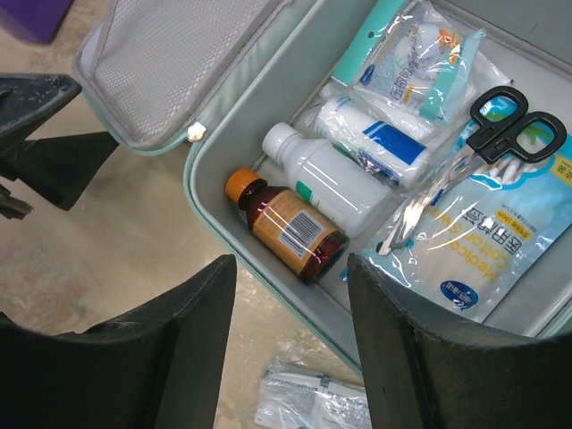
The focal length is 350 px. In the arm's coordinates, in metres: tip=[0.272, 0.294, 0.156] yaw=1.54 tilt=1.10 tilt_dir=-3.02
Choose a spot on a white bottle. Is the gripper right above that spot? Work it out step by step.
White bottle: pixel (324, 178)
Going straight down, the gripper lands at: (339, 275)
Gap right in the image ≈ -0.002 m
Gap up in the image ≈ 0.065 m
Image right, in the arm's axes = (cos(yaw), sin(yaw)) = (cos(1.54), sin(1.54)) = (0.031, 1.000)
Image up, in the arm's axes = (-sin(yaw), cos(yaw)) = (-1.000, 0.031)
Move = gap right × image right + gap up × image up = -0.002 × (0.031, 1.000) + 0.065 × (-1.000, 0.031) = (-0.065, 0.000) m
New position = tip + move = (0.272, 0.294) + (-0.065, 0.000) = (0.207, 0.294) m
Distance to move = √((-0.065)² + 0.000²) = 0.065 m
Lined up (within 0.02 m)? 0.065 ≥ 0.02, so no
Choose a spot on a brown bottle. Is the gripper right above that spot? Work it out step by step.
Brown bottle: pixel (305, 240)
Going straight down, the gripper lands at: (339, 275)
Gap right in the image ≈ -0.016 m
Gap up in the image ≈ 0.022 m
Image right, in the arm's axes = (cos(yaw), sin(yaw)) = (cos(1.54), sin(1.54)) = (0.031, 1.000)
Image up, in the arm's axes = (-sin(yaw), cos(yaw)) = (-1.000, 0.031)
Move = gap right × image right + gap up × image up = -0.016 × (0.031, 1.000) + 0.022 × (-1.000, 0.031) = (-0.022, -0.015) m
New position = tip + move = (0.272, 0.294) + (-0.022, -0.015) = (0.250, 0.279) m
Distance to move = √((-0.022)² + (-0.015)²) = 0.027 m
Lined up (within 0.02 m)? 0.027 ≥ 0.02, so no
